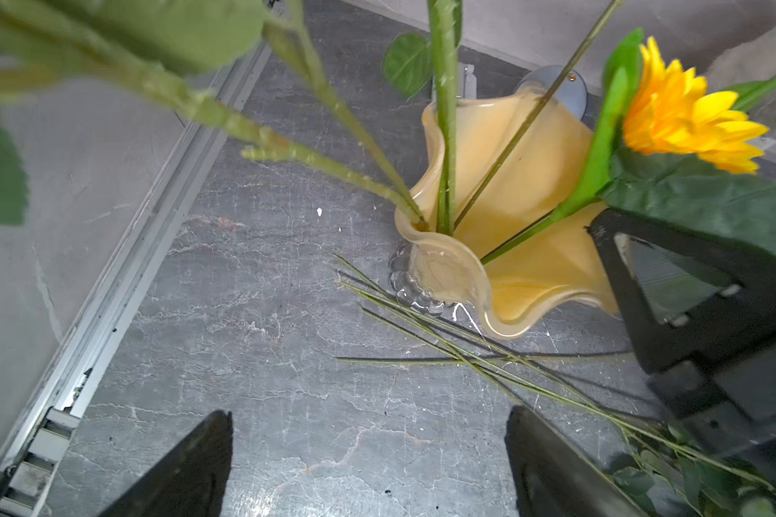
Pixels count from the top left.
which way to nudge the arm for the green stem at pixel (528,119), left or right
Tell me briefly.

Right, that's it.

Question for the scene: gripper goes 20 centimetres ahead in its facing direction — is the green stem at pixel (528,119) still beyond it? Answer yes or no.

No

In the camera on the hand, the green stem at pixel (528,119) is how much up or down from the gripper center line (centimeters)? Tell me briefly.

Jog 6.3 centimetres up.

